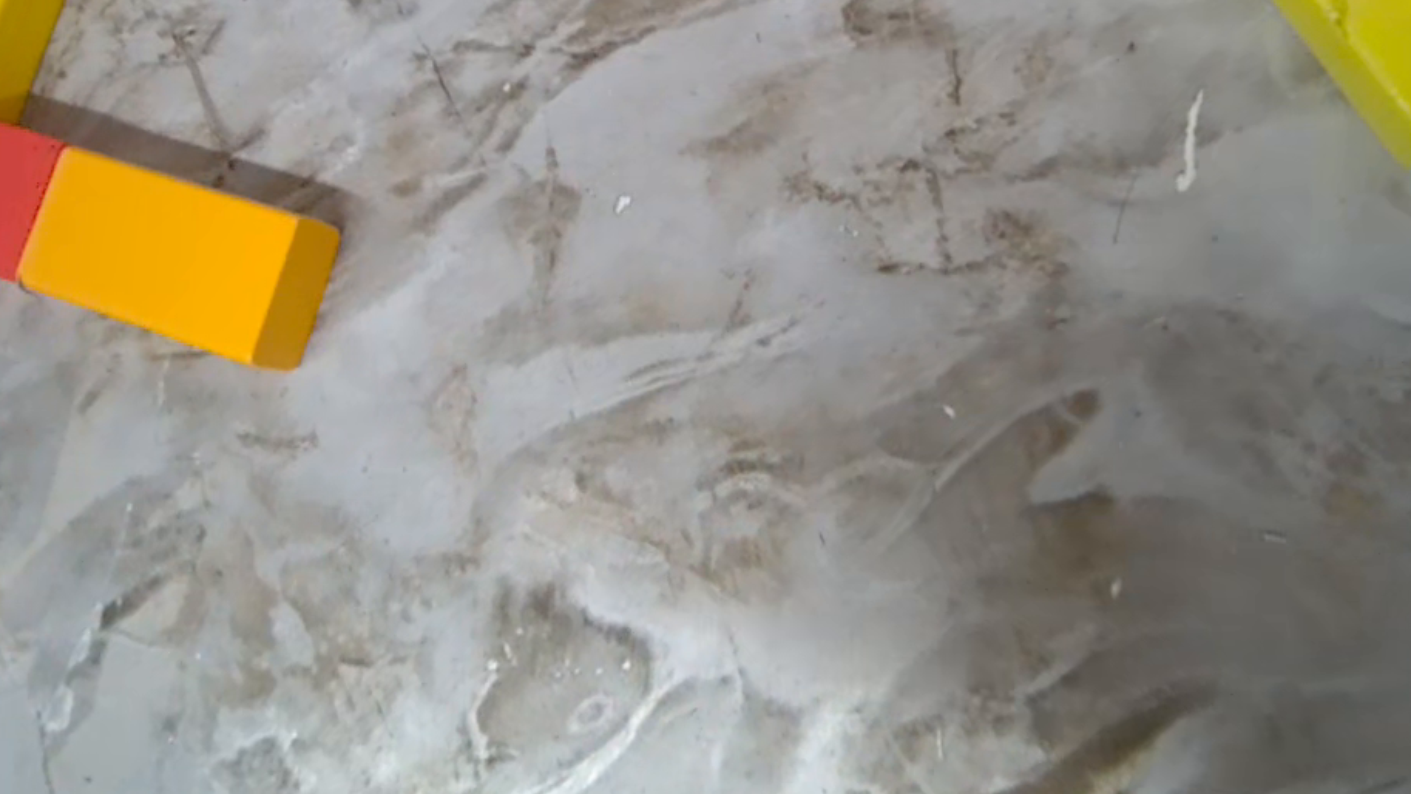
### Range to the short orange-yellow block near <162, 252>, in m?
0.212 m.

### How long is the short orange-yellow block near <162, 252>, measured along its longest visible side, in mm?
63 mm.

